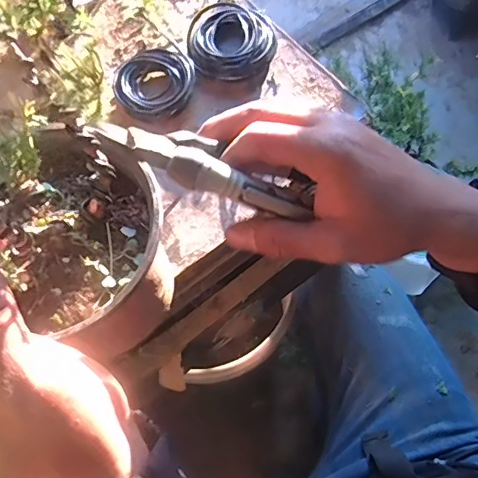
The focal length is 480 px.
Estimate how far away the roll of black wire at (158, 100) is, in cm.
47.4
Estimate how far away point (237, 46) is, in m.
0.483
